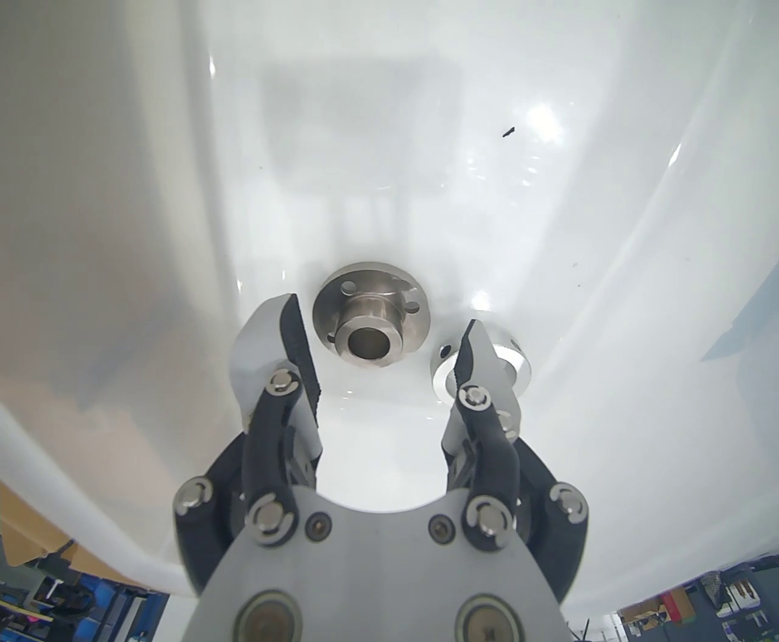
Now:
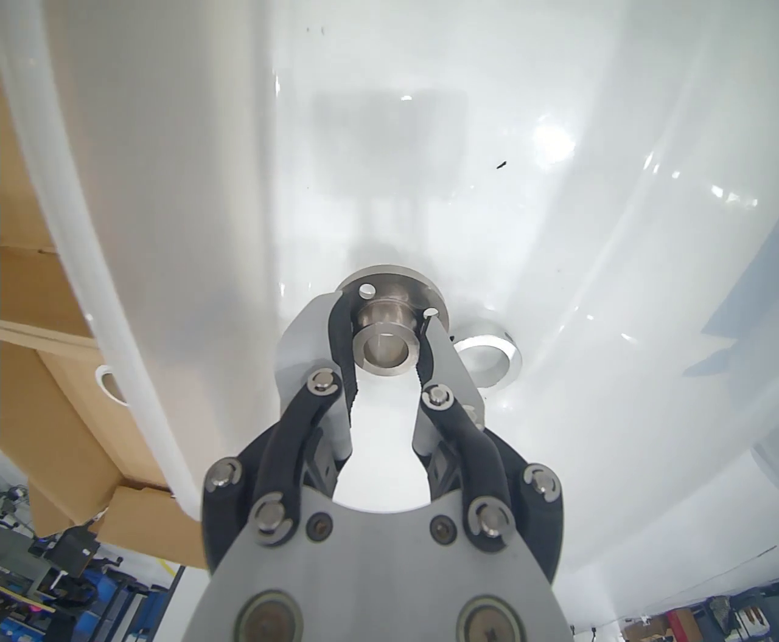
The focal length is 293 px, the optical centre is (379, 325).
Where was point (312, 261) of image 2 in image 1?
[276, 266]
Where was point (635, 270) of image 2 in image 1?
[659, 267]
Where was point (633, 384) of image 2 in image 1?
[647, 392]
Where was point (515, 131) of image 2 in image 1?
[521, 96]
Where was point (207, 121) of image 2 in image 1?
[127, 95]
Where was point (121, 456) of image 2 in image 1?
hidden
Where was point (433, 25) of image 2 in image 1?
out of view
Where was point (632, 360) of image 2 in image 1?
[648, 367]
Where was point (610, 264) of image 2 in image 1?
[631, 261]
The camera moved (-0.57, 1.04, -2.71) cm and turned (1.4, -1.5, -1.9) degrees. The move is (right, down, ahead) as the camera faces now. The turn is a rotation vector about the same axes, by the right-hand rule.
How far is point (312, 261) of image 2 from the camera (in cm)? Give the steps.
In image 1: (276, 266)
Lens distortion: small
With the camera's turn undone = (276, 266) rotated by (-1.4, 1.5, 1.9) degrees = (287, 271)
Disparity in x = 287 - 312 = -25 px
Pixels from centre = 287 - 379 = -92 px
Depth = (focal length · move right - pixels from centre · move ahead) / disparity = (293 · (-0.57) - (-92) · (-2.71)) / (-25) = (-167.01 - 249.32) / (-25) = -416.33 / (-25) = 16.7 cm
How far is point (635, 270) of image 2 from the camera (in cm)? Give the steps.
In image 1: (659, 267)
Lens distortion: too large to triangulate
Depth ≈ 15.0 cm
